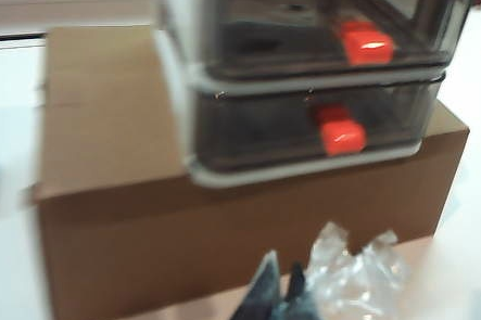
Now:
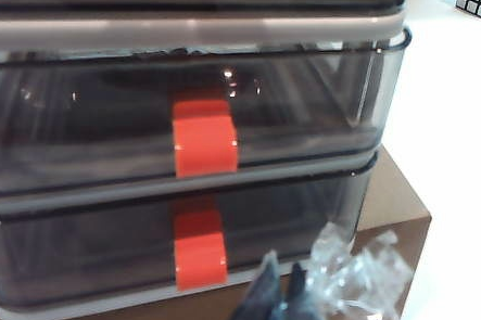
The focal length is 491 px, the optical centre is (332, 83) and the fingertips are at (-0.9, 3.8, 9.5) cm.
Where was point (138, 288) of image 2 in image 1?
[297, 160]
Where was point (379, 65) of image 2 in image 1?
[451, 7]
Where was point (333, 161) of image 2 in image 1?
[424, 70]
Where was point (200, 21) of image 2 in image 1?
out of view
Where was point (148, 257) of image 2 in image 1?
[301, 140]
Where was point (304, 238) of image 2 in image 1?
[390, 135]
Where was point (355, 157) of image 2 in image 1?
[437, 69]
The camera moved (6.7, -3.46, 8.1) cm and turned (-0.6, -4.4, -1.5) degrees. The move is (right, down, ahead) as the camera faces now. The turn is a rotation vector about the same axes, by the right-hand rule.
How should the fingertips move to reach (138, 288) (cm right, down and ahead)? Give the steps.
Same point in image 1: (297, 160)
Lens distortion: small
Corrected for the turn = (297, 160) rotated by (0.6, 4.4, 1.5) degrees = (333, 154)
Parallax in x = 333 - 138 = 195 px
Pixels from centre = 333 - 332 = 1 px
Depth = (focal length · move right - pixels from centre · move ahead) / parallax = (491 · 6.7 - 1 · 8.1) / 195 = (3289.7 - 8.1) / 195 = 3281.6 / 195 = 16.8 cm
Right of the camera = (x - centre x) · depth / focal length = (138 - 332) · 16.8 / 491 = -6.6 cm
Down from the camera = (y - centre y) · depth / focal length = (288 - 83) · 16.8 / 491 = 7.0 cm
Offset = (right, down, depth) - fingertips = (-6.6, 7.0, 16.8) - (-0.9, 3.8, 9.5) = (-5.7, 3.2, 7.3) cm
Would the fingertips close on that exact spot? no
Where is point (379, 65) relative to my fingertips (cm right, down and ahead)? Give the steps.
Same point in image 1: (451, 7)
Lens distortion: small
Corrected for the turn = (451, 7) rotated by (0.6, 4.4, 1.5) degrees = (494, 4)
Parallax in x = 494 - 379 = 115 px
Pixels from centre = 494 - 332 = 162 px
Depth = (focal length · move right - pixels from centre · move ahead) / parallax = (491 · 6.7 - 162 · 8.1) / 115 = (3289.7 - 1312.2) / 115 = 1977.5 / 115 = 17.2 cm
Right of the camera = (x - centre x) · depth / focal length = (379 - 332) · 17.2 / 491 = 1.6 cm
Down from the camera = (y - centre y) · depth / focal length = (65 - 83) · 17.2 / 491 = -0.6 cm
Offset = (right, down, depth) - fingertips = (1.6, -0.6, 17.2) - (-0.9, 3.8, 9.5) = (2.5, -4.4, 7.7) cm
Would the fingertips close on that exact spot? no
